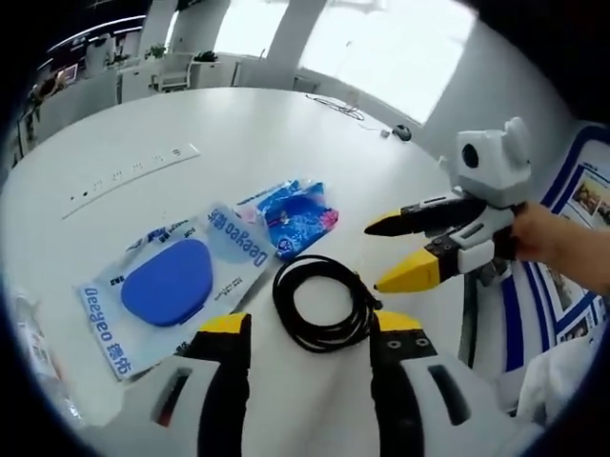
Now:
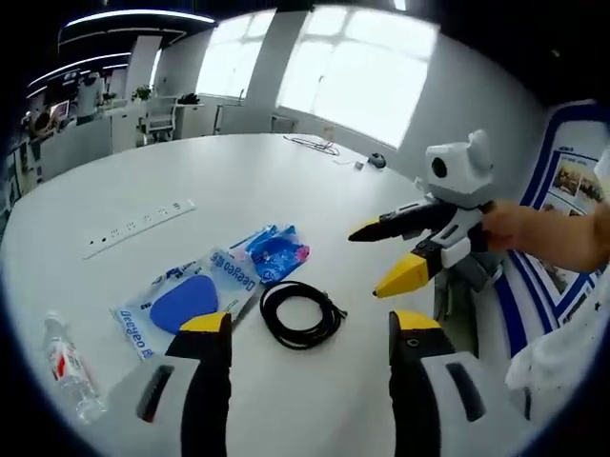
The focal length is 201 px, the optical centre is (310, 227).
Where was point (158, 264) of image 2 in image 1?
[141, 222]
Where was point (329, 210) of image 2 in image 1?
[357, 173]
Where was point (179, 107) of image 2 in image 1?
[195, 64]
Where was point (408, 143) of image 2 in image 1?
[435, 121]
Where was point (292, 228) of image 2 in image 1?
[319, 185]
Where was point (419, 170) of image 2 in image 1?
[445, 151]
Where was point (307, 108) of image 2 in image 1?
[331, 72]
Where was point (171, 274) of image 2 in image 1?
[153, 237]
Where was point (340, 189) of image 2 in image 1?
[368, 154]
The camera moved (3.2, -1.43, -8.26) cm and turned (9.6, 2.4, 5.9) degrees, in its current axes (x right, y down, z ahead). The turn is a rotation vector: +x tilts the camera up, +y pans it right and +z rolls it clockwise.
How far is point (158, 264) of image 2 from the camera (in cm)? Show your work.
Same point in image 1: (141, 222)
Lens distortion: too large to triangulate
Estimated depth ~ 25.8 cm
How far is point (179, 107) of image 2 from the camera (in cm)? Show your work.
Same point in image 1: (195, 64)
Lens distortion: too large to triangulate
Estimated depth ~ 214.4 cm
